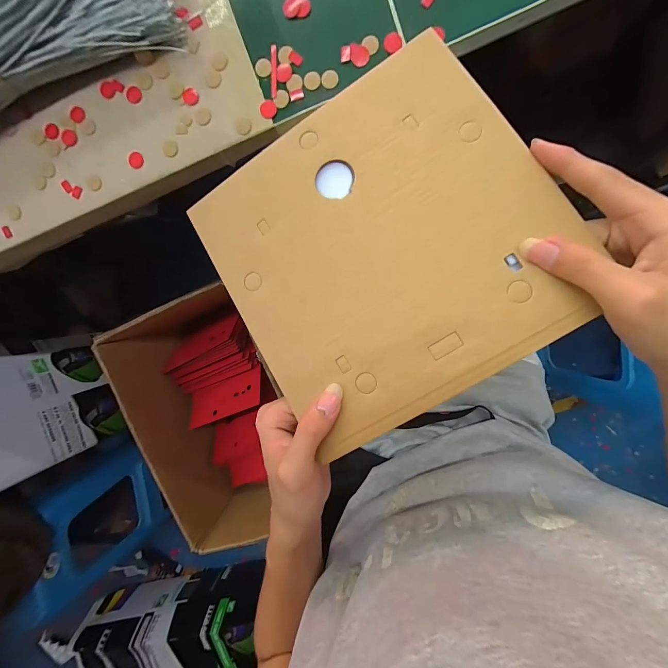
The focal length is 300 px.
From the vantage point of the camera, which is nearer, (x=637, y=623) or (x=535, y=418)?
(x=637, y=623)

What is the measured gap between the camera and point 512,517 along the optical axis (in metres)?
0.226

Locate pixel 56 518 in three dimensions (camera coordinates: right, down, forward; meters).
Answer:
(-0.717, 0.478, 0.781)

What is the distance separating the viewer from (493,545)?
0.205 metres

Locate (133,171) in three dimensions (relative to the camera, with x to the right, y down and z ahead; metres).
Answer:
(-0.180, -0.146, 0.270)

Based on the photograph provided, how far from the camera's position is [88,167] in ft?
0.906

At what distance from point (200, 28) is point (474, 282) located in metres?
0.305

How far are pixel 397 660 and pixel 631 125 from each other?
1.036 m

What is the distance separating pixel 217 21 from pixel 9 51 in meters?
0.158

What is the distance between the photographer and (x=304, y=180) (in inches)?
8.63

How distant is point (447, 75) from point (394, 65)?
0.121 feet

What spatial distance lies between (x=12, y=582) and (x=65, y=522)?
0.430ft

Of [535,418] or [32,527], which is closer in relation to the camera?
[535,418]

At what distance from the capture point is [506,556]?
192mm

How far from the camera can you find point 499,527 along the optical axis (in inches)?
8.69

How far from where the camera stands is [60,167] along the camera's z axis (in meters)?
0.277

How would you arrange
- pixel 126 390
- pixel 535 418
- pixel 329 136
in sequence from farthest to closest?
pixel 126 390 → pixel 535 418 → pixel 329 136

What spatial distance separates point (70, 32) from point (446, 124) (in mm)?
287

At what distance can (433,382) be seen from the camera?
0.622 feet

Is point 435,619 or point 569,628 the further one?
point 435,619

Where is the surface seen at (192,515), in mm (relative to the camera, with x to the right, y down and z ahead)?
(-334, 429, 712)

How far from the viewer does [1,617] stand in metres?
0.691

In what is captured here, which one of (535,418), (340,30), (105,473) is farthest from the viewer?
(105,473)
